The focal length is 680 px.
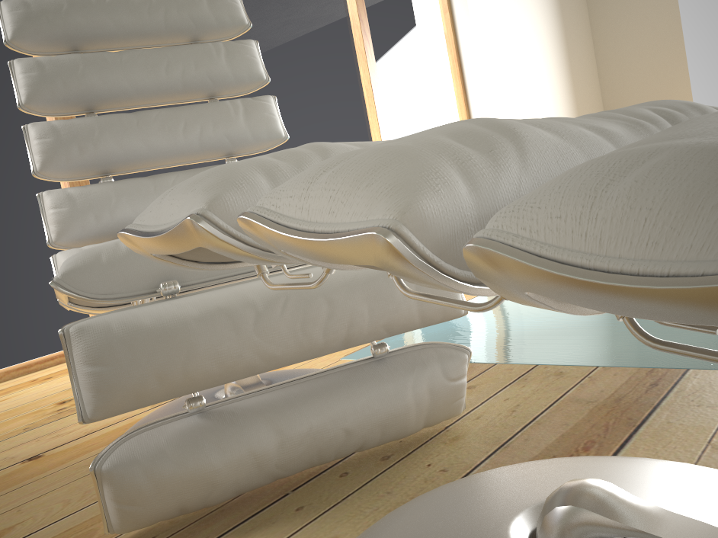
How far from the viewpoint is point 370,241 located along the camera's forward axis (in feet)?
1.01

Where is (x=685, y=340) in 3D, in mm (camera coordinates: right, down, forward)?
(629, 137, 1311)

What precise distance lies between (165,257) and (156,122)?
3.47 feet

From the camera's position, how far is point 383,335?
97 centimetres

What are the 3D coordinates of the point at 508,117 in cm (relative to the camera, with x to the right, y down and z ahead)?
(106, -107, 474)

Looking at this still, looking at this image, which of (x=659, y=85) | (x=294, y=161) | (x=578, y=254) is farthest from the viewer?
(x=659, y=85)

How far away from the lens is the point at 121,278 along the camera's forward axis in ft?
2.96

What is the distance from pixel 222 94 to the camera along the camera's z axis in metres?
1.62

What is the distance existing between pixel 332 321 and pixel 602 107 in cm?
581

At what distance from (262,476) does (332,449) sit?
10 cm

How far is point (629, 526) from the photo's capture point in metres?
0.54

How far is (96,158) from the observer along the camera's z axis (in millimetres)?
1423

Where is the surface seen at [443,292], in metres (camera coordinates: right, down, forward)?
(0.12, 0.03, 0.99)

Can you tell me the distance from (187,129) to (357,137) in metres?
2.32

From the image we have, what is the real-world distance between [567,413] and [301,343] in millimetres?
444

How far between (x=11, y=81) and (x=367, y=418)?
2.06 m

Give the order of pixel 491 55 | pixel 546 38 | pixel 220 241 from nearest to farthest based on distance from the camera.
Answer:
pixel 220 241
pixel 491 55
pixel 546 38

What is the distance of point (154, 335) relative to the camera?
83cm

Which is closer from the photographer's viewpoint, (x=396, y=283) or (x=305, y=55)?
(x=396, y=283)

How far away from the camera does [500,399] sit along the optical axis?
117 cm

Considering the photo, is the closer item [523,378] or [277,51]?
[523,378]

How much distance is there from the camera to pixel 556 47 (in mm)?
5432
